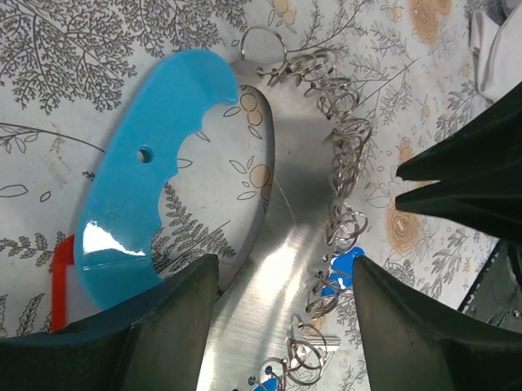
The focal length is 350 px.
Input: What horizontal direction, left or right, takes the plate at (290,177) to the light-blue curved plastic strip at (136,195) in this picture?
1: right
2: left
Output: 2
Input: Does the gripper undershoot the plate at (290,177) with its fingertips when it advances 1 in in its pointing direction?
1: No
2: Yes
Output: 2
